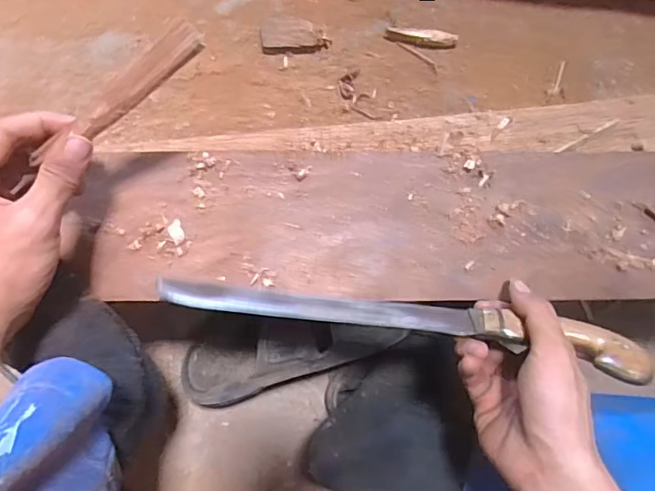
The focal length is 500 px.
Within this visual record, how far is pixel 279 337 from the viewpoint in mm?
466

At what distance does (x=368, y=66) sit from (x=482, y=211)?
0.269 meters

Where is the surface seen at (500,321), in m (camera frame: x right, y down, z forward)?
(0.123, 0.054, 0.355)

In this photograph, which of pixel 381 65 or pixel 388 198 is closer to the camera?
pixel 388 198

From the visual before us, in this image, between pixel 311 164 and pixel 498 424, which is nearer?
pixel 498 424

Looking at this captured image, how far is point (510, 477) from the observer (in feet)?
1.031

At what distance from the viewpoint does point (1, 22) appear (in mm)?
571

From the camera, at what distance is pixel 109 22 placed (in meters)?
0.568

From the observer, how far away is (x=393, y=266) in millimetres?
380

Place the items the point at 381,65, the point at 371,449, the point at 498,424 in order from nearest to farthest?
the point at 498,424 < the point at 371,449 < the point at 381,65

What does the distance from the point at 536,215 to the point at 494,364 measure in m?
0.117

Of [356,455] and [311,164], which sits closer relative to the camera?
[311,164]

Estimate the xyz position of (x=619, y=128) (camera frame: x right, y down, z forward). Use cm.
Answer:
(25.7, -10.3, 43.9)

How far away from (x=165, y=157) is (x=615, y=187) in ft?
1.128

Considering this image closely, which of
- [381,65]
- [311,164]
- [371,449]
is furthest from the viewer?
[381,65]

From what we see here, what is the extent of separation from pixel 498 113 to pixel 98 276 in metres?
0.362

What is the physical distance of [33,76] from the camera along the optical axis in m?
0.576

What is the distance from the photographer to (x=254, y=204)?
38.0 cm

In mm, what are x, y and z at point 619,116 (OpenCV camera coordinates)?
(259, -114, 441)

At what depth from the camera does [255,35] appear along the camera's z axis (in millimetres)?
573

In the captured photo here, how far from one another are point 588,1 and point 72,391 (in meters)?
0.630

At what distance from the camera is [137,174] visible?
381 mm

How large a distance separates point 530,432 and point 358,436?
180 mm
